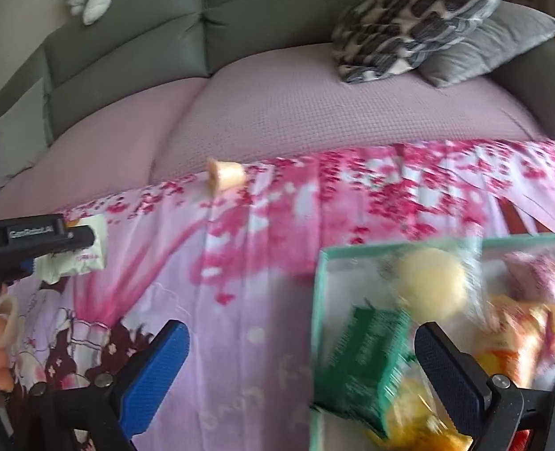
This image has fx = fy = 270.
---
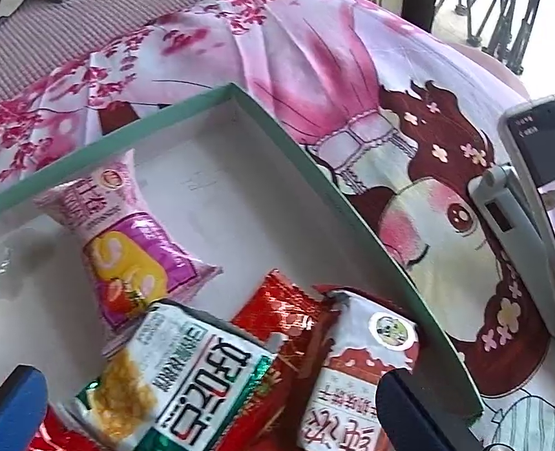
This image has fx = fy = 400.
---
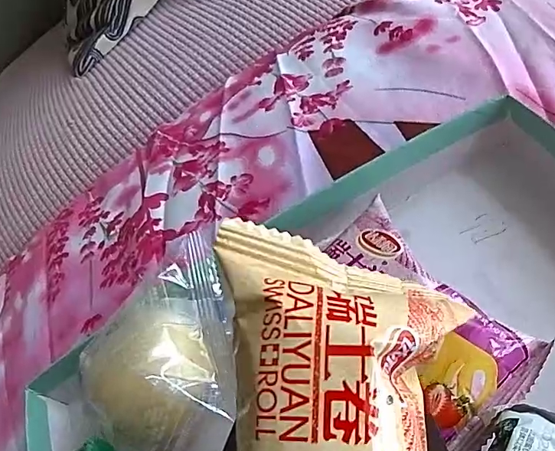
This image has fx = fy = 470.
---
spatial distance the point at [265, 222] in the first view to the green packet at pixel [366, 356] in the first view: 17.2 cm
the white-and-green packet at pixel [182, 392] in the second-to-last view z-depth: 12.9 cm
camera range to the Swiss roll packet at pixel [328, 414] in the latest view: 8.1 cm
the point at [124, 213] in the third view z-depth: 31.2 cm
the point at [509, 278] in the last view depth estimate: 17.8 cm
